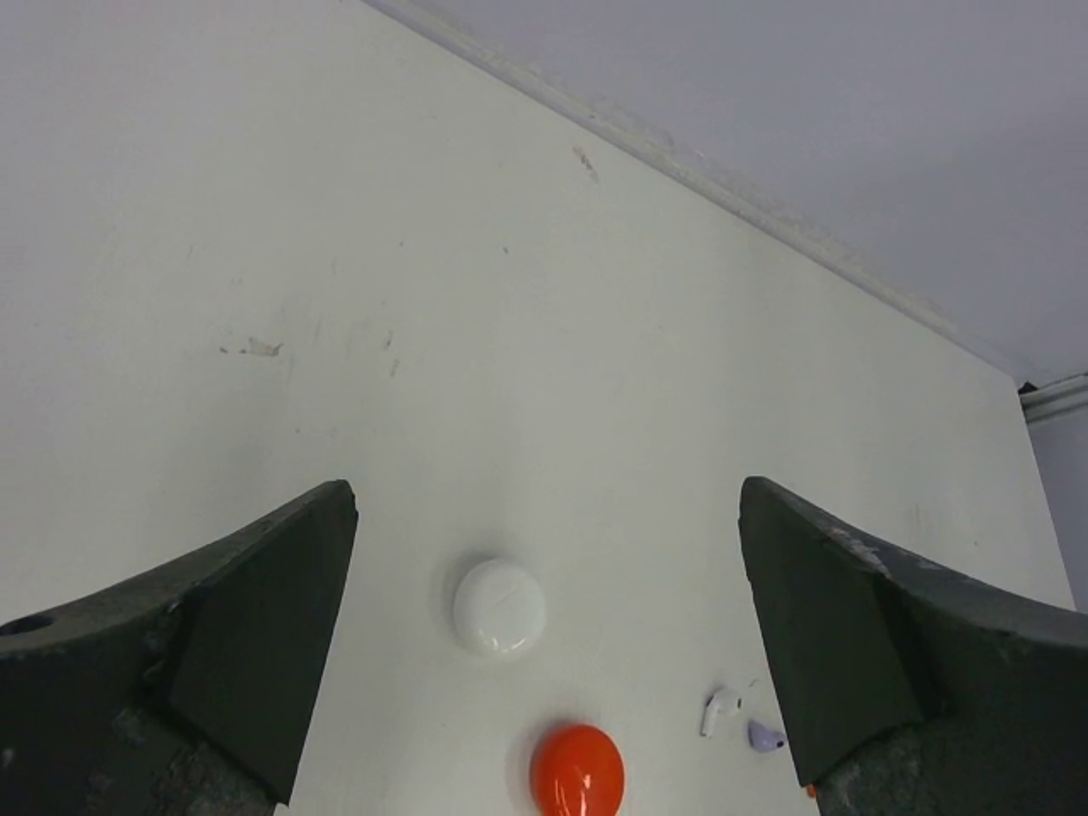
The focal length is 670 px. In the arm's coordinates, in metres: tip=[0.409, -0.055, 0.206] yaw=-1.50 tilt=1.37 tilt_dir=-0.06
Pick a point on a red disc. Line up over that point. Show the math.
Red disc: pixel (575, 774)
Spot straight below the gripper: (320, 612)
Error right in the image ≈ 0.125 m
Error up in the image ≈ -0.068 m
Image right, in the arm's axes = (cos(yaw), sin(yaw)) = (cos(-1.50), sin(-1.50)) = (0.071, -0.997)
Image up, in the arm's axes = (-sin(yaw), cos(yaw)) = (0.997, 0.071)
Move = error right × image right + error up × image up = 0.125 × (0.071, -0.997) + (-0.068) × (0.997, 0.071) = (-0.059, -0.129) m
New position = tip + move = (0.409, -0.055) + (-0.059, -0.129) = (0.350, -0.184) m
Distance to move = √((-0.059)² + (-0.129)²) = 0.142 m
Lined up to begin with (within 0.02 m)? 0.142 ≥ 0.02, so no
